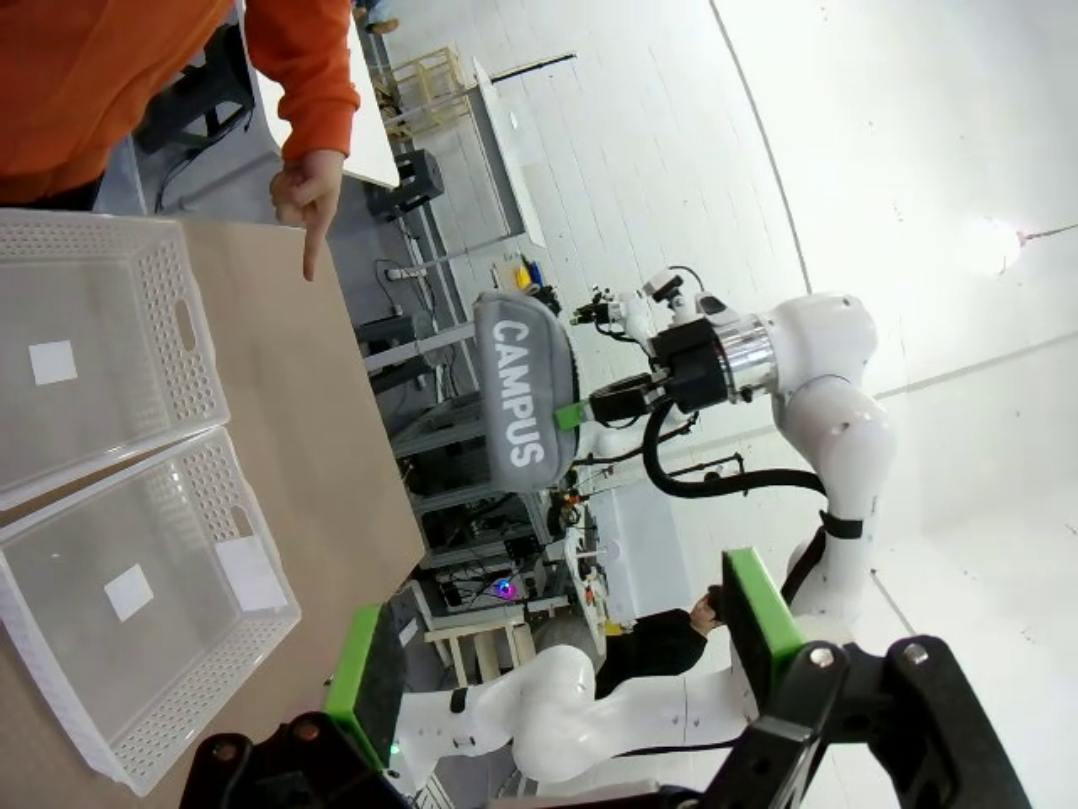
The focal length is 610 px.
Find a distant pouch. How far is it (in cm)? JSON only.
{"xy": [517, 413], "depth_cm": 61.2}
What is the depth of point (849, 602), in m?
0.584
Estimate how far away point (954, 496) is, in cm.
409.5
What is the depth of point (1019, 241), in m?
3.222
